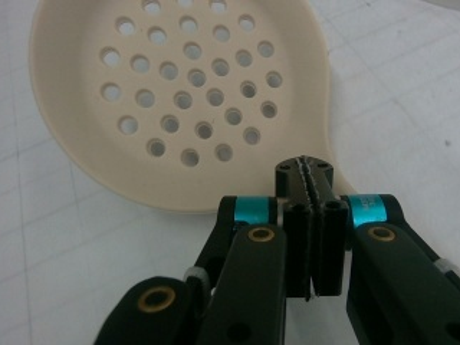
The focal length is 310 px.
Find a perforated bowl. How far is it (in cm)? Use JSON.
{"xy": [180, 82], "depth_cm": 11.3}
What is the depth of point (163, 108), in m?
0.110
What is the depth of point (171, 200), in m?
0.101
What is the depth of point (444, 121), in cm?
12.6
